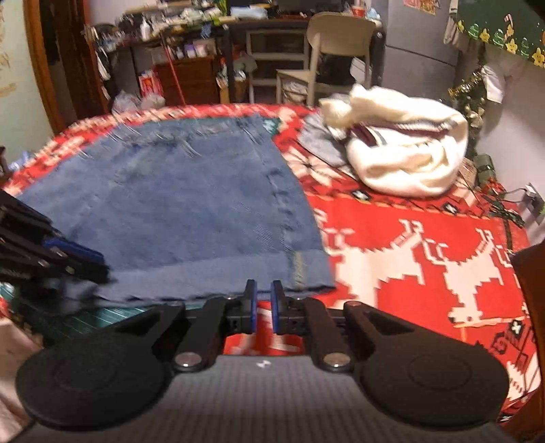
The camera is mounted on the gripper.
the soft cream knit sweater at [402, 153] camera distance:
26.1 cm
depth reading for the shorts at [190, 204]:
26.1 cm
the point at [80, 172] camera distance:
33.7 cm
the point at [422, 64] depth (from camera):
105.5 cm
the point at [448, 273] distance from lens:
19.1 cm
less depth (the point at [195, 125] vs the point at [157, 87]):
the point at [195, 125]
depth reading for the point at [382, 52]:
110.2 cm
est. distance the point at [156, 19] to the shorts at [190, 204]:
208.2 cm
